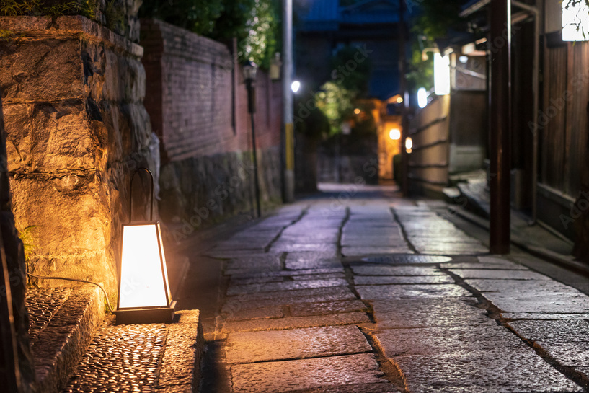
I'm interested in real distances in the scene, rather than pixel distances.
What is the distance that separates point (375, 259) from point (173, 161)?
399 cm

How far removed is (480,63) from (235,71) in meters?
6.33

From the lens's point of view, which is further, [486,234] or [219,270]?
[486,234]

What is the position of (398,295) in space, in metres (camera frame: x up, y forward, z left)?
(-0.87, 5.71, -0.92)

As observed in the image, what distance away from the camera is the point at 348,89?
33514mm

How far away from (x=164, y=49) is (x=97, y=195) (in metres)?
5.94

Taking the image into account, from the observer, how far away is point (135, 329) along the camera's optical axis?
4.13m

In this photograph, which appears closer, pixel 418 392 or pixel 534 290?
pixel 418 392

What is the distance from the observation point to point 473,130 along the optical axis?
1651 centimetres

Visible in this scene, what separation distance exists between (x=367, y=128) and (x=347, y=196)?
14235mm

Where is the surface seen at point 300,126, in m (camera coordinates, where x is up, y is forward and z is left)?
(3.27, 30.13, -0.27)

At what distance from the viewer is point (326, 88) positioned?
33050 mm

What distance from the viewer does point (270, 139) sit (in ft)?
69.3

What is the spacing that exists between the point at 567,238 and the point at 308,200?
38.9 feet

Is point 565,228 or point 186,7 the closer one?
point 565,228

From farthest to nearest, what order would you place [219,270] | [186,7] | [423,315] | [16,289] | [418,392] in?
[186,7] → [219,270] → [423,315] → [418,392] → [16,289]

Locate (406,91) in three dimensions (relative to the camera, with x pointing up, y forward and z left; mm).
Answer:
(3701, 22915, -3954)

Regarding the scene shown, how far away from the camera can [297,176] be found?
30721mm

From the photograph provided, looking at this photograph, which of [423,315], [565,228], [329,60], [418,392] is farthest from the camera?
[329,60]

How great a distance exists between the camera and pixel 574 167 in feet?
29.2

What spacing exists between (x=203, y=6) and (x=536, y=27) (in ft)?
18.9

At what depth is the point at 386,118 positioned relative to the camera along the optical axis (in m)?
35.5

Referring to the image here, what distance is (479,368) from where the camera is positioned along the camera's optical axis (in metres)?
3.79
